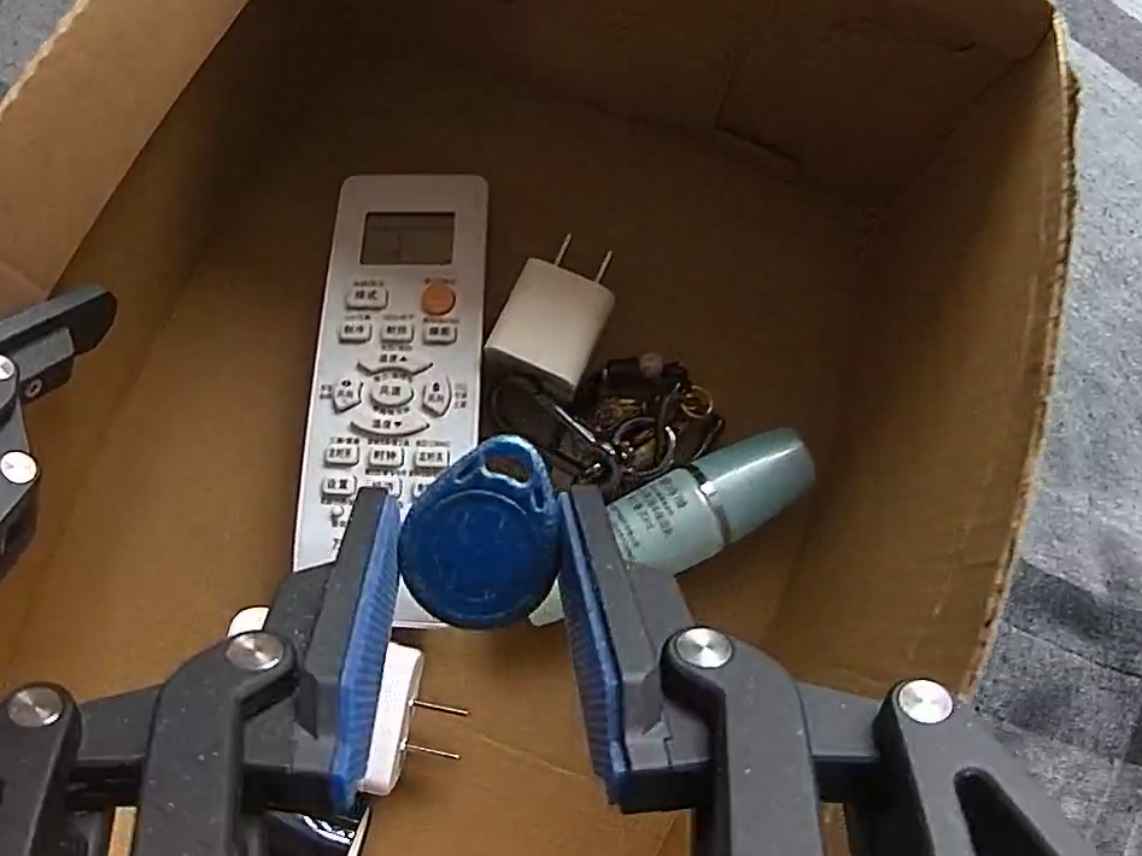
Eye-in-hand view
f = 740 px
Q: The remote sits toward which compass direction, east or west, if this photo was taken with the camera level and looking north?
A: West.
Q: Would turning the camera to the right make the remote drift toward the edge of the frame?
A: Yes.
Q: If someone said the blue key fob is farther from the camera than the remote, would they be right or wrong?
A: Wrong.
